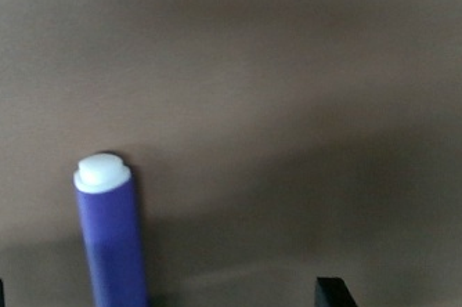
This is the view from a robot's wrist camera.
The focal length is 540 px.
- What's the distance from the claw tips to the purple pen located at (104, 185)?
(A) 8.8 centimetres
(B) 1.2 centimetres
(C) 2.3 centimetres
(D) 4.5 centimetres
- D
